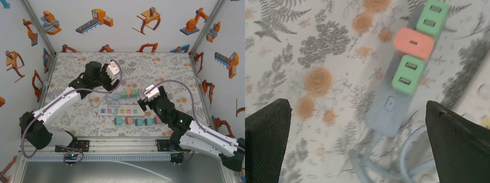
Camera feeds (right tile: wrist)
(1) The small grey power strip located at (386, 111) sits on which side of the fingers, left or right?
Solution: Right.
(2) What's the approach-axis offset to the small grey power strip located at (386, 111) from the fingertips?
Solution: 94 mm.
